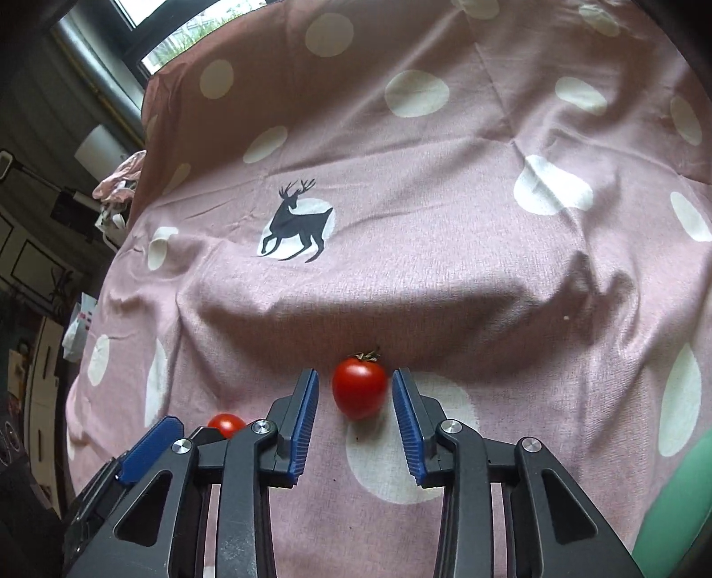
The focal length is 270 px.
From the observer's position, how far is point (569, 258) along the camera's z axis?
97mm

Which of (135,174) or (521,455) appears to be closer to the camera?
(521,455)

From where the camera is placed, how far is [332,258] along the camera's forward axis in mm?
172

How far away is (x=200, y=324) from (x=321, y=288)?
8.9cm

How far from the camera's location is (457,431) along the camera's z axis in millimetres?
75

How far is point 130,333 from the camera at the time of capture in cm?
22.6

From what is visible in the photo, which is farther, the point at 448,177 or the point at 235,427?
the point at 448,177

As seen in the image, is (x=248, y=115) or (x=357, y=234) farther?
(x=248, y=115)

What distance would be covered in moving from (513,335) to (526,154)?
14.7 centimetres

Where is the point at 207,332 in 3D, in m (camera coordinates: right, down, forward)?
(-0.096, 0.018, 0.159)

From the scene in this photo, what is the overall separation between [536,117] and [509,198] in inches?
4.93

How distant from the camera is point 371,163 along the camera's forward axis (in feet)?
0.700

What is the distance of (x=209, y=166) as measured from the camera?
328 mm

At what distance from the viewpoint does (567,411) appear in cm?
8.8

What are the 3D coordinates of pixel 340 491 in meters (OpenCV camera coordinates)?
(-0.007, 0.097, 0.120)

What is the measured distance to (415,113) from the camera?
210 mm

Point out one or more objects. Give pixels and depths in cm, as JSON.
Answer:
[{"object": "cloth", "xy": [445, 248], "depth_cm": 14.0}, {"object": "green stem", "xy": [365, 357], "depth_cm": 13.0}, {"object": "stemless tomato", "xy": [227, 424], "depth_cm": 13.2}]

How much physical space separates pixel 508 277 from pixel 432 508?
11.6cm
